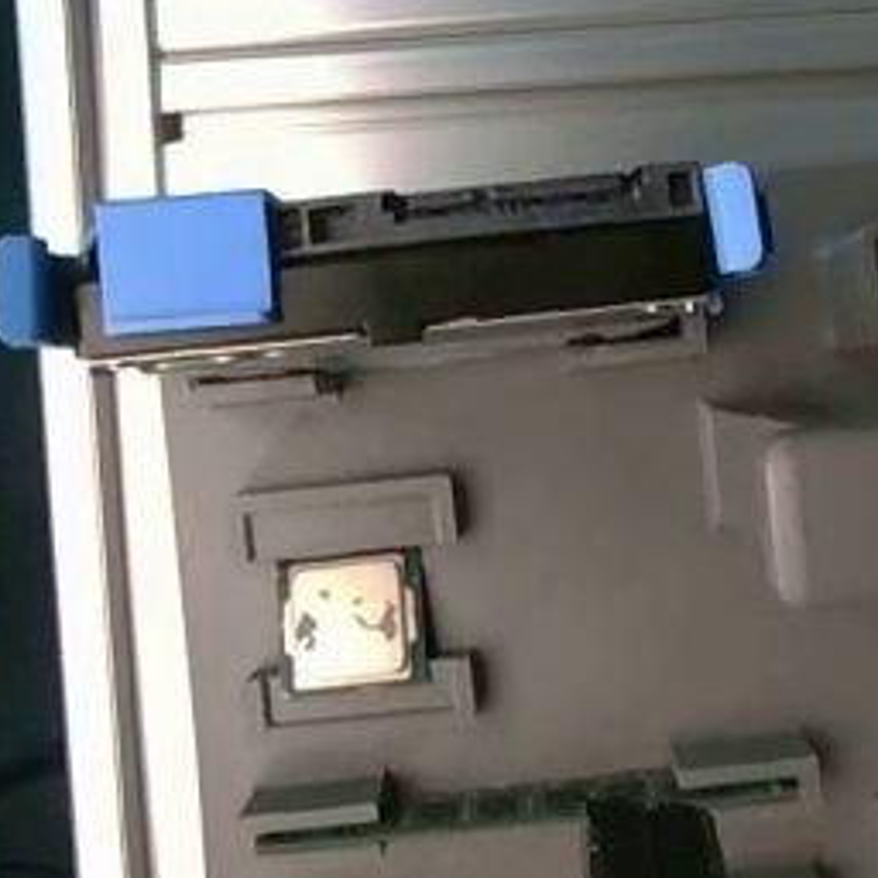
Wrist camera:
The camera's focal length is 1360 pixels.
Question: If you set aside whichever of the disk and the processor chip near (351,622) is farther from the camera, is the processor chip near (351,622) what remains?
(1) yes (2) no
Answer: 2

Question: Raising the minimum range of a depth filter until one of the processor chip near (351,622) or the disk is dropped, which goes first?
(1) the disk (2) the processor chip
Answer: 1

